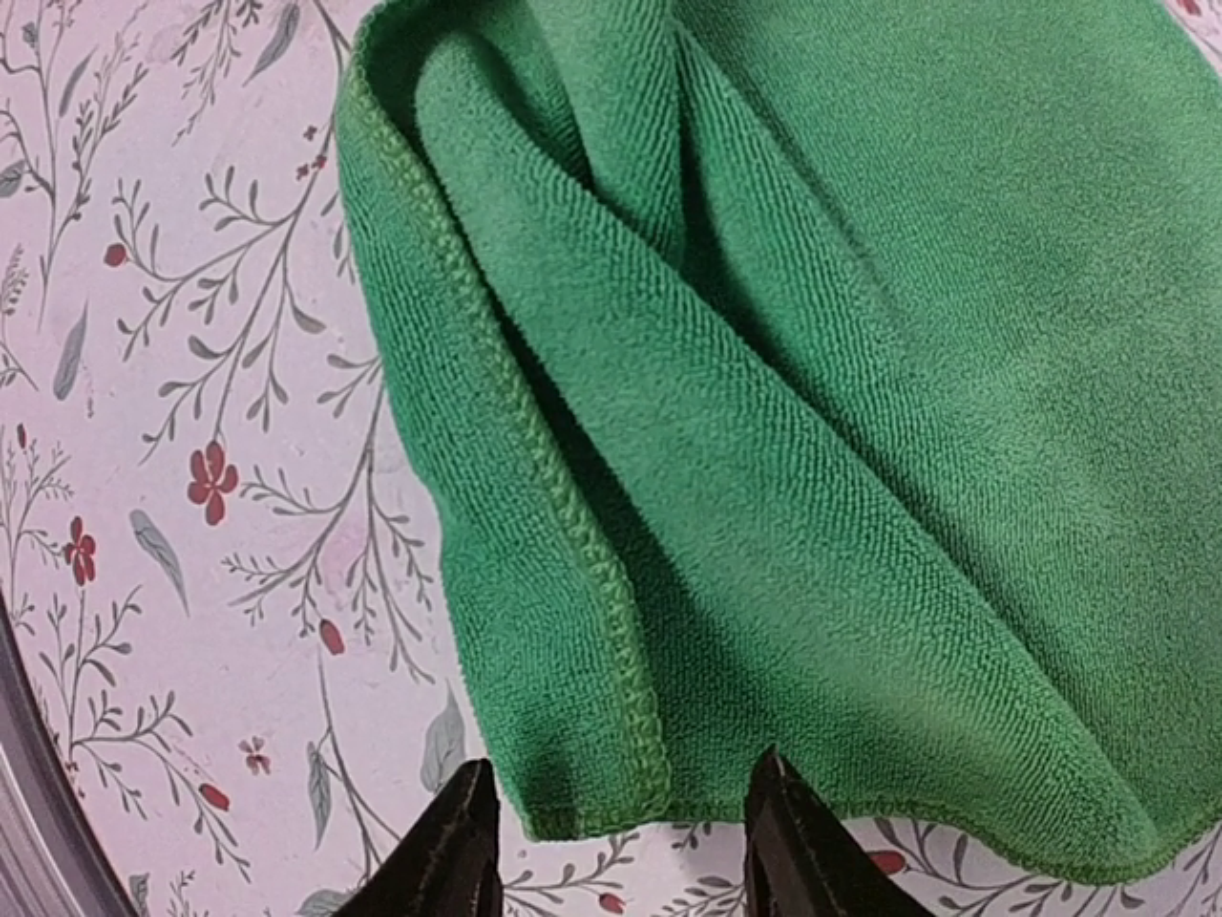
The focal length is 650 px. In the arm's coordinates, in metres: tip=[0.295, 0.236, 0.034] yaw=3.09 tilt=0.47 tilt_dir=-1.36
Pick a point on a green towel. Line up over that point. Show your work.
Green towel: pixel (799, 316)
Spot straight below the gripper: (626, 769)
Gap right in the image ≈ 0.030 m
Gap up in the image ≈ 0.075 m
Image right, in the arm's axes = (cos(yaw), sin(yaw)) = (cos(3.09), sin(3.09)) = (-0.999, 0.052)
Image up, in the arm's axes = (-sin(yaw), cos(yaw)) = (-0.052, -0.999)
Move = gap right × image right + gap up × image up = 0.030 × (-0.999, 0.052) + 0.075 × (-0.052, -0.999) = (-0.034, -0.073) m
Goal = tip + move = (0.295, 0.236) + (-0.034, -0.073) = (0.261, 0.163) m
Length of the move = √((-0.034)² + (-0.073)²) = 0.081 m
Lined up before moving (within 0.02 m)? 0.081 ≥ 0.02, so no
